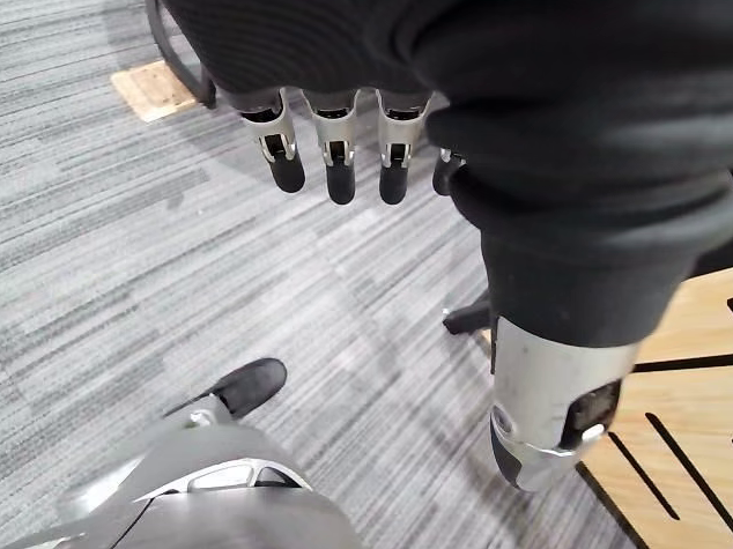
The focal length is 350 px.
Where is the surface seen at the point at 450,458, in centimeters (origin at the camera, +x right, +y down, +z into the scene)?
(15.3, 33.5, 62.5)

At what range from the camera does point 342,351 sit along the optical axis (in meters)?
0.636

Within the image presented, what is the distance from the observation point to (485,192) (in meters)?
0.068

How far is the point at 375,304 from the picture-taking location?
0.692 m

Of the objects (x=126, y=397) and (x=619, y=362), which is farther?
(x=126, y=397)

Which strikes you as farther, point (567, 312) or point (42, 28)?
point (42, 28)

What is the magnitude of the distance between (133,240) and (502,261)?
2.159 ft

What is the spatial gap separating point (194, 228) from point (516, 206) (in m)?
0.654

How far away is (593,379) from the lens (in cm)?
8.1

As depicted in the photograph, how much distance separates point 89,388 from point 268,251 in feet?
1.088

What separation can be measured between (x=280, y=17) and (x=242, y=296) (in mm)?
586

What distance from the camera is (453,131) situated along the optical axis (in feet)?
0.208

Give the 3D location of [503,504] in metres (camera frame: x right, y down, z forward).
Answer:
(0.253, 0.425, 0.628)

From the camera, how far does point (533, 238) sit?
0.210 feet

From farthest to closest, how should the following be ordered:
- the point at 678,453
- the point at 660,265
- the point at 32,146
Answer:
the point at 32,146
the point at 678,453
the point at 660,265

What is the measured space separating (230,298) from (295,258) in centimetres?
13.7

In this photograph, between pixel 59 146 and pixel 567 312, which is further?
pixel 59 146

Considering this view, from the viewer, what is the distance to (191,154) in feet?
2.204

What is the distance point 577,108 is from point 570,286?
0.035 meters

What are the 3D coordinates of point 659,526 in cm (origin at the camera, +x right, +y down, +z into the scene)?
(51.3, 44.1, 57.9)

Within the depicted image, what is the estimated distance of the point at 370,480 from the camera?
57.3 centimetres

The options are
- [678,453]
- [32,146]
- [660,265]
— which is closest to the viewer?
[660,265]

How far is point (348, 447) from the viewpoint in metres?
0.581
